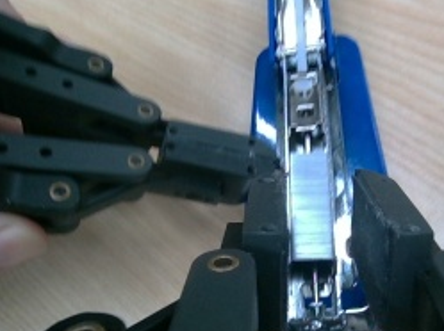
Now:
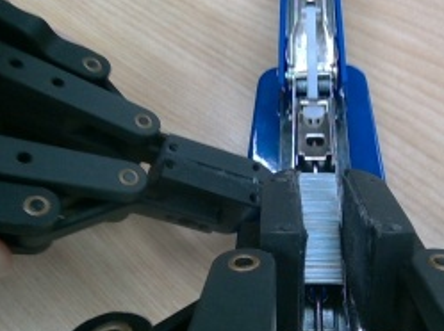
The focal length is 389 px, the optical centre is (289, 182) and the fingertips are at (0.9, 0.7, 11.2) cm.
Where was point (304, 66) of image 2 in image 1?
[293, 43]
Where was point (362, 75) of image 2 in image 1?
[355, 44]
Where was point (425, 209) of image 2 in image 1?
[422, 167]
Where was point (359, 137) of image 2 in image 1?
[352, 105]
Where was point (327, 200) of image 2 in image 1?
[319, 179]
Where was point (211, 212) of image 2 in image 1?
[214, 186]
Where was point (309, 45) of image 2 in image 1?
[297, 21]
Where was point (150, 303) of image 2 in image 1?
[175, 273]
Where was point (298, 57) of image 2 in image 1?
[287, 34]
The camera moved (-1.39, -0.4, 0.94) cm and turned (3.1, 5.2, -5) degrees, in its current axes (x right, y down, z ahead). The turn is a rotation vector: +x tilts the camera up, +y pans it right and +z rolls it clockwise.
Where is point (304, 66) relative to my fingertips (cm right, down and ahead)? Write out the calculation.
Match in image 1: (293, 43)
Lens distortion: small
Corrected for the turn = (293, 43) rotated by (-3.1, -5.2, 5) degrees = (269, 65)
Shift in x = 269 − 304 = -35 px
Pixels from centre = 269 − 289 = -20 px
Depth = (focal length × move right − pixels from centre × move ahead) ÷ shift = (389 × (-1.39) − (-20) × 0.94) ÷ (-35) = (-540.71 − (-18.8)) ÷ (-35) = -521.91 ÷ (-35) = 14.9 cm
Right of the camera = (x − centre x) × depth ÷ focal length = (304 − 289) × 14.9 ÷ 389 = 0.6 cm
Down from the camera = (y − centre y) × depth ÷ focal length = (66 − 182) × 14.9 ÷ 389 = -4.4 cm
Offset = (right, down, depth) − fingertips = (0.6, -4.4, 14.9) − (0.9, 0.7, 11.2) = (-0.3, -5.1, 3.7) cm
Between the fingers? no
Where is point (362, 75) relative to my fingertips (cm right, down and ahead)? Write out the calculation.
Match in image 1: (355, 44)
Lens distortion: small
Corrected for the turn = (355, 44) rotated by (-3.1, -5.2, 5) degrees = (329, 73)
Shift in x = 329 − 362 = -33 px
Pixels from centre = 329 − 289 = 40 px
Depth = (focal length × move right − pixels from centre × move ahead) ÷ shift = (389 × (-1.39) − 40 × 0.94) ÷ (-33) = (-540.71 − 37.6) ÷ (-33) = -578.31 ÷ (-33) = 17.5 cm
Right of the camera = (x − centre x) × depth ÷ focal length = (362 − 289) × 17.5 ÷ 389 = 3.3 cm
Down from the camera = (y − centre y) × depth ÷ focal length = (75 − 182) × 17.5 ÷ 389 = -4.8 cm
Offset = (right, down, depth) − fingertips = (3.3, -4.8, 17.5) − (0.9, 0.7, 11.2) = (2.4, -5.5, 6.3) cm
Between the fingers? no
